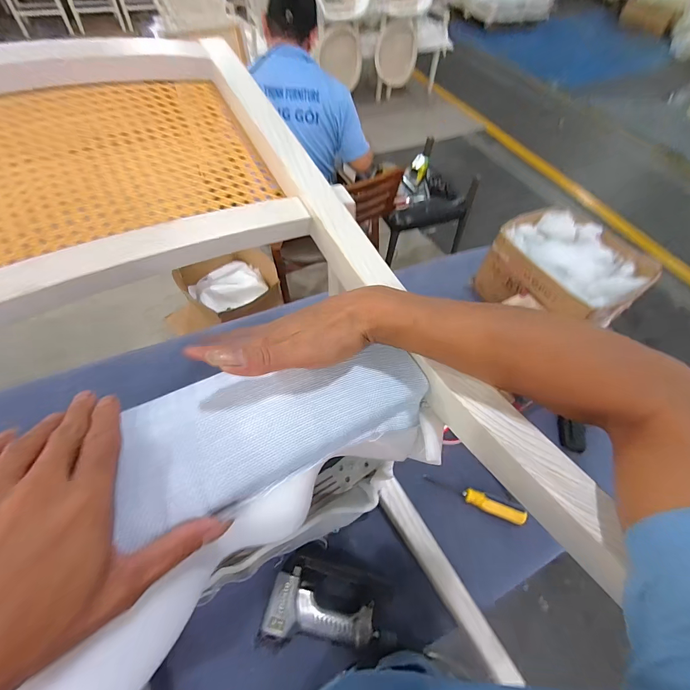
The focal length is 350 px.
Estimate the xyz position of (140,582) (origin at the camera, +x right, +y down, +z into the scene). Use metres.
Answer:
(-0.113, 0.132, 0.192)

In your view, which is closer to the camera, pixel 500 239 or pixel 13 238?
pixel 13 238

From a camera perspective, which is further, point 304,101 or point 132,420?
point 304,101

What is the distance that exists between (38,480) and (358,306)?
21.6 centimetres

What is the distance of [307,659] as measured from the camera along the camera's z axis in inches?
21.39

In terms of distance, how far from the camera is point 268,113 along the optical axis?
40.6 cm

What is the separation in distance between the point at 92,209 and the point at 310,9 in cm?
126.7

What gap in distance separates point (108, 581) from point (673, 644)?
0.286 meters

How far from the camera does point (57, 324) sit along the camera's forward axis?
5.569ft

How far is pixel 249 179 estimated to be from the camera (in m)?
0.411

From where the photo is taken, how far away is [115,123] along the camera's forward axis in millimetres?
398

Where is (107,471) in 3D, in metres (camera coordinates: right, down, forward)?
(-0.140, 0.075, 0.204)

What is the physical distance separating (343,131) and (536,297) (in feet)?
3.194

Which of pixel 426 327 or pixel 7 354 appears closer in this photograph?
pixel 426 327

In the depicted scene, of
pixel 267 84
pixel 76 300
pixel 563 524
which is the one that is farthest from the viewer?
pixel 76 300

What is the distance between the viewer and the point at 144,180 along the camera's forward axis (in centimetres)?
37.6

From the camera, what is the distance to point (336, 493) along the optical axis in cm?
66.2

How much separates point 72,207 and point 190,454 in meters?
0.296

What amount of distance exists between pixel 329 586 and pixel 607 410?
566 millimetres

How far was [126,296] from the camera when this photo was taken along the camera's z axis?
1781 millimetres

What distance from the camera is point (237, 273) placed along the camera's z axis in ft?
5.188

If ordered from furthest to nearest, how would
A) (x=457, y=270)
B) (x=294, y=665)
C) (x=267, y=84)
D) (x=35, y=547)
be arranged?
1. (x=267, y=84)
2. (x=457, y=270)
3. (x=294, y=665)
4. (x=35, y=547)

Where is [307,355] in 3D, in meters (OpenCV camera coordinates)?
(-0.026, 0.008, 0.246)
